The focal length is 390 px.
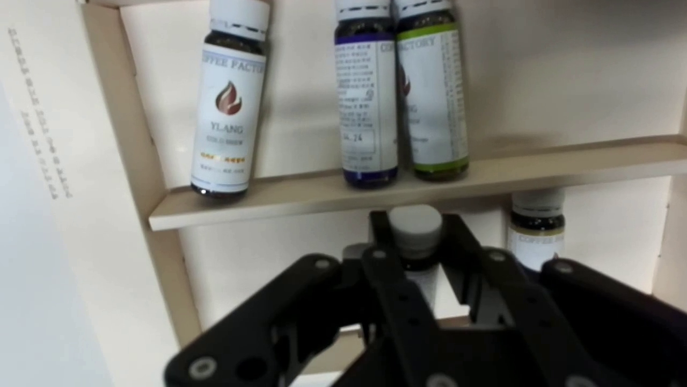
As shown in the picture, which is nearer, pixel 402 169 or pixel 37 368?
pixel 402 169

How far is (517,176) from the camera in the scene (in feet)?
0.558

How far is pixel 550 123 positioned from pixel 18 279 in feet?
0.875

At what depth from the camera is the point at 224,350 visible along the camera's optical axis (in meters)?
0.085

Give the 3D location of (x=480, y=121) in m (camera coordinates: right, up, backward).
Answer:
(0.061, 0.034, -0.180)

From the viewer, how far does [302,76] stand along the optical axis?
169 millimetres

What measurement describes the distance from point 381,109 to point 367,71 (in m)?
0.015

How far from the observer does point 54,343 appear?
0.207 meters

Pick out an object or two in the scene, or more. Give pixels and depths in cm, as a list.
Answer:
- red-flame bottle [228,113]: 15.5 cm
- gold-banded bottle [537,237]: 18.3 cm

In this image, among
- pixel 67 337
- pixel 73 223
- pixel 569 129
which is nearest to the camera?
pixel 73 223

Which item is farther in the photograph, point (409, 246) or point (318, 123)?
point (318, 123)

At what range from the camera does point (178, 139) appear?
17.5 centimetres

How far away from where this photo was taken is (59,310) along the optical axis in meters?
0.201

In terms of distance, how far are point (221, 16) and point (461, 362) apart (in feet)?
0.461

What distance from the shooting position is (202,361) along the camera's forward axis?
0.267 ft

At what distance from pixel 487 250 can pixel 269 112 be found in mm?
106

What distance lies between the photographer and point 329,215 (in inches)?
7.54

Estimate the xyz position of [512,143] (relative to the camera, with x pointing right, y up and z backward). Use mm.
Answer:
(77, 25, -184)
